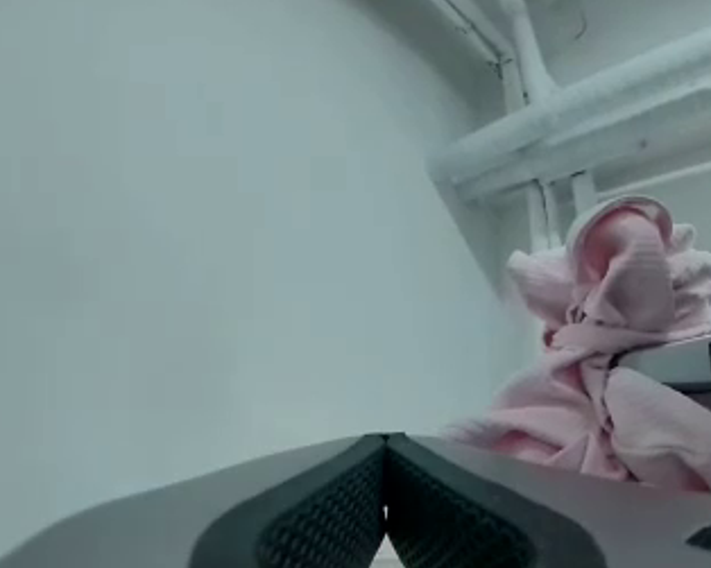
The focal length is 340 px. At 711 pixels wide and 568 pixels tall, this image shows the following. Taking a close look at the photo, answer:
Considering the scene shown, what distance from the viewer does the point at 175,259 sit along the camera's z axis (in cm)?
75.4

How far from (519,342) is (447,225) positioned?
25.35 inches

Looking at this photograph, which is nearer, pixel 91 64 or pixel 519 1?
pixel 91 64

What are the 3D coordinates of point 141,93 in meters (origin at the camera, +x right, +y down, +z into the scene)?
(-0.556, -0.478, 0.734)

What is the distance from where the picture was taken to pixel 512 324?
4.933ft

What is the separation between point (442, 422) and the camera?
1.208m

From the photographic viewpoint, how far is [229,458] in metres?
0.751

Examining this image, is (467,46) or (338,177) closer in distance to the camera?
(338,177)

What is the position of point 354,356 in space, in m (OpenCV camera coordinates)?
(-0.005, 0.218, 1.016)

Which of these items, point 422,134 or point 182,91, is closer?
point 182,91

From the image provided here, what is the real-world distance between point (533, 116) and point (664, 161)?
0.702 metres

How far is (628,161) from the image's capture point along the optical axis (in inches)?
46.44

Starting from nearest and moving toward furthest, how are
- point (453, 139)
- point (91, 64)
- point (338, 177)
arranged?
point (91, 64) < point (338, 177) < point (453, 139)

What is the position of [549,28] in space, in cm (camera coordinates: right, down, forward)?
(100.4, -135.4, 136.6)

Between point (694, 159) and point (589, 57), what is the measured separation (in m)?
0.666

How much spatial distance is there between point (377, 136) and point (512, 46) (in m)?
1.006

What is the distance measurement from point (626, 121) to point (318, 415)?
4.512ft

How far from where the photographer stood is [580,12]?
4.069 feet

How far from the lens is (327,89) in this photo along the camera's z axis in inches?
43.42

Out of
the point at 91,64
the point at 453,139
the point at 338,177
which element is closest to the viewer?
the point at 91,64

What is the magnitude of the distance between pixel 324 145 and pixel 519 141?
697 mm

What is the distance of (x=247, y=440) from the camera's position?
2.581 feet

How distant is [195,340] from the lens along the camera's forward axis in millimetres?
756
